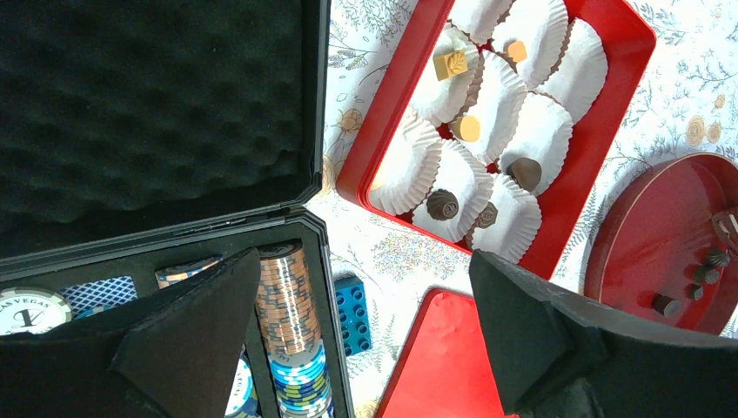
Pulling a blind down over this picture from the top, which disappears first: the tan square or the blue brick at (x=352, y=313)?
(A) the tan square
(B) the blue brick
(A) the tan square
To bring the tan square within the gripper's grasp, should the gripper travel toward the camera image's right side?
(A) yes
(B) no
(A) yes
